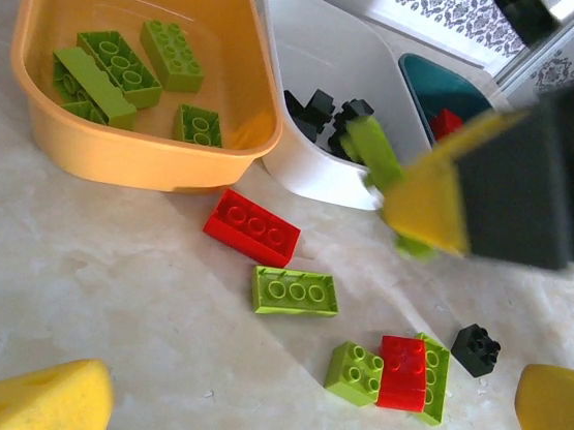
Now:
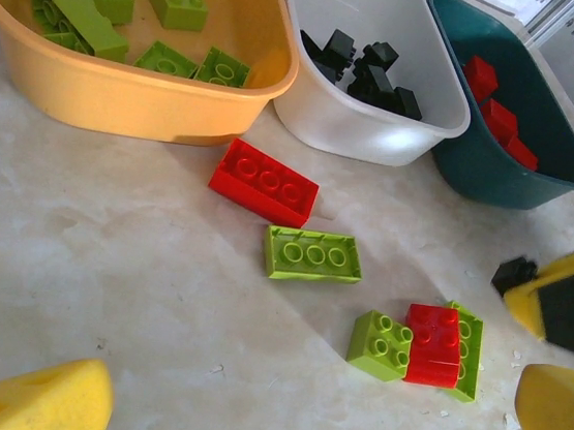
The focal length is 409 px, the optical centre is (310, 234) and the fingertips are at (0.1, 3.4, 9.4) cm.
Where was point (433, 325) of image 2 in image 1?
[402, 355]
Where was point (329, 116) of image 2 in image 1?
[309, 168]
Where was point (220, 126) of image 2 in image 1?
[214, 179]
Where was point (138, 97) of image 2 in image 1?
[143, 157]
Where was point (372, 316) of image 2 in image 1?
[347, 347]
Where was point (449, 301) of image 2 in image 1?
[419, 332]
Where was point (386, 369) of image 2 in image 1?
[359, 394]
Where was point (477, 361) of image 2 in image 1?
[444, 387]
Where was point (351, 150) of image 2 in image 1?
[330, 197]
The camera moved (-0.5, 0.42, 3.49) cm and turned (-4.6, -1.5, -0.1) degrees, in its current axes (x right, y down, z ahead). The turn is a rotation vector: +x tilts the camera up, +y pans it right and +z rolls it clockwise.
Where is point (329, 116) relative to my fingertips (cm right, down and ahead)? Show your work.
Same point in image 1: (309, 168)
Lens distortion: small
With the camera's turn undone = (309, 168) rotated by (4.6, 1.5, 0.1) degrees = (320, 134)
Disparity in y = 134 - 116 = 18 px
Pixels from centre = 134 - 234 = -100 px
Depth = (focal length * move down - pixels from centre * move ahead) / disparity = (409 * 0.42 - (-100) * 3.49) / 18 = (171.78 - (-349)) / 18 = 520.78 / 18 = 28.9 cm
Right of the camera = (x - centre x) * depth / focal length = (329 - 310) * 28.9 / 409 = 1.3 cm
Down from the camera = (y - centre y) * depth / focal length = (116 - 234) * 28.9 / 409 = -8.3 cm
From the fingertips = (right, down, depth) - fingertips = (1.3, -8.3, 28.9) - (0.1, 3.4, 9.4) = (1.2, -11.7, 19.5) cm
Between the fingers? no
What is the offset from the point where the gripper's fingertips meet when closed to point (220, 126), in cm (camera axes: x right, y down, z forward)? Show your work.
Same point in image 1: (214, 179)
Lens distortion: small
With the camera's turn undone = (214, 179) rotated by (4.6, 1.5, 0.1) degrees = (224, 145)
Disparity in y = 145 - 126 = 19 px
Pixels from centre = 145 - 234 = -89 px
Depth = (focal length * move down - pixels from centre * move ahead) / disparity = (409 * 0.42 - (-89) * 3.49) / 19 = (171.78 - (-310.61)) / 19 = 482.39 / 19 = 25.4 cm
Right of the camera = (x - centre x) * depth / focal length = (220 - 310) * 25.4 / 409 = -5.6 cm
Down from the camera = (y - centre y) * depth / focal length = (126 - 234) * 25.4 / 409 = -6.7 cm
From the fingertips = (right, down, depth) - fingertips = (-5.6, -6.7, 25.4) - (0.1, 3.4, 9.4) = (-5.7, -10.1, 16.0) cm
Between the fingers? no
